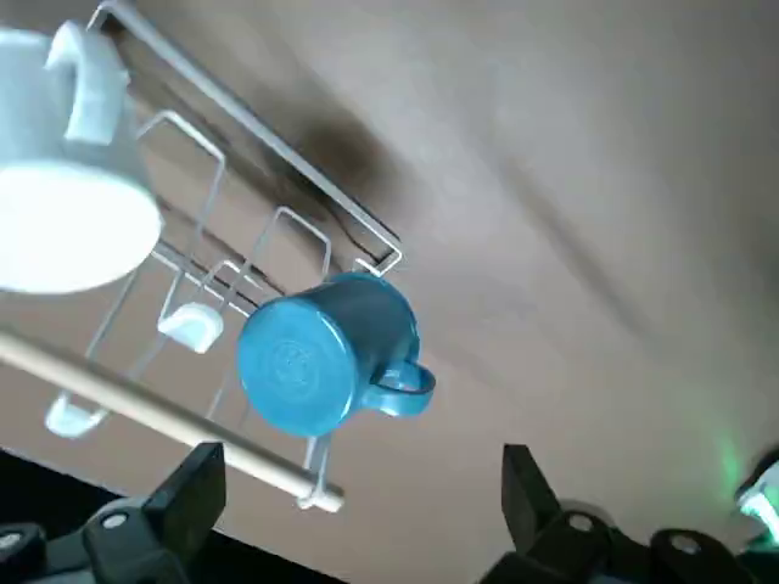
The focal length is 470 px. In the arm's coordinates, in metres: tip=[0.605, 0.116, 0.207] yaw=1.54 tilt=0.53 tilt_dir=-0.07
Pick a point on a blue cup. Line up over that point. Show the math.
Blue cup: pixel (326, 353)
Going straight down, the gripper lands at: (388, 187)
Offset right in the image ~ -0.021 m
Offset up in the image ~ -0.005 m
Image right, in the arm's axes = (cos(yaw), sin(yaw)) = (cos(1.54), sin(1.54)) = (0.031, 1.000)
Image up, in the arm's axes = (-sin(yaw), cos(yaw)) = (-1.000, 0.031)
Move = offset right * image right + offset up * image up = -0.021 * (0.031, 1.000) + (-0.005) * (-1.000, 0.031) = (0.004, -0.021) m
New position = tip + move = (0.605, 0.116) + (0.004, -0.021) = (0.609, 0.095) m
Distance to move = sqrt(0.004**2 + (-0.021)**2) = 0.021 m
Lined up already (within 0.02 m)? 0.021 >= 0.02, so no
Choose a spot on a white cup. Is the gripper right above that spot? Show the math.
White cup: pixel (66, 207)
Going straight down, the gripper lands at: (388, 187)
Offset right in the image ~ -0.099 m
Offset up in the image ~ 0.067 m, after correcting for the viewing angle (in raw pixels, the point is below the landing spot)
Image right, in the arm's axes = (cos(yaw), sin(yaw)) = (cos(1.54), sin(1.54)) = (0.031, 1.000)
Image up, in the arm's axes = (-sin(yaw), cos(yaw)) = (-1.000, 0.031)
Move = offset right * image right + offset up * image up = -0.099 * (0.031, 1.000) + 0.067 * (-1.000, 0.031) = (-0.070, -0.097) m
New position = tip + move = (0.605, 0.116) + (-0.070, -0.097) = (0.535, 0.019) m
Distance to move = sqrt((-0.070)**2 + (-0.097)**2) = 0.120 m
Lined up (within 0.02 m)? 0.120 >= 0.02, so no
